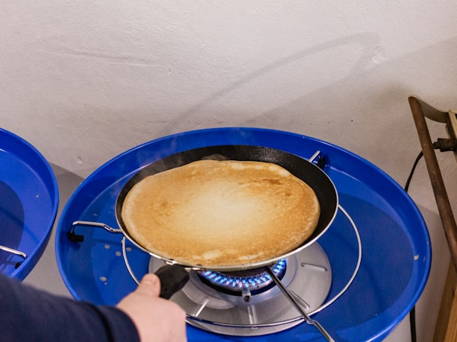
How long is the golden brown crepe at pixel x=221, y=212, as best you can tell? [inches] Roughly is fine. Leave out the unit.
9

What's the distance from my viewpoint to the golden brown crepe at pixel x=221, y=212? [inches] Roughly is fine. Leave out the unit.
37

